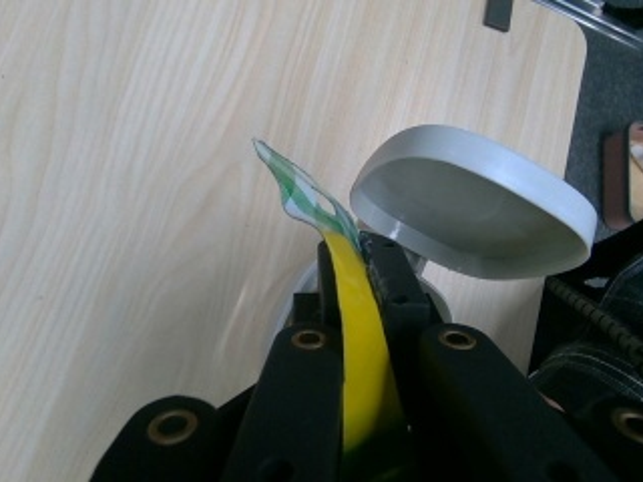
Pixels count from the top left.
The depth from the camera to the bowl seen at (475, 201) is 150 mm.
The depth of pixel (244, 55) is 299 mm.
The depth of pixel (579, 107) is 1166 mm.
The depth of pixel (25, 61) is 270 mm.
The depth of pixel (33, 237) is 257 mm.
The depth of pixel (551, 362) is 263 mm.
